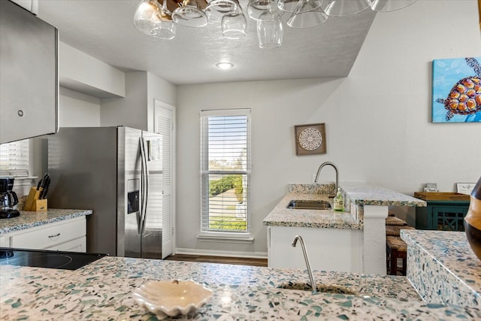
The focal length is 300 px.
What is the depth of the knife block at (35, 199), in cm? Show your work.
Edges: (35, 186), (35, 211)
True size ≈ 21.5 cm
Apparent size = 211 − 186 = 25 px
Depth = focal length × true size / apparent size = 300 × 21.5 / 25 = 258.0 cm
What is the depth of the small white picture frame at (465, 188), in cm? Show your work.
Edges: (456, 185), (474, 186)
True size ≈ 22.4 cm
Apparent size = √((474 − 456)² + (186 − 185)²) = 18 px
Depth = focal length × true size / apparent size = 300 × 22.4 / 18 = 373.3 cm
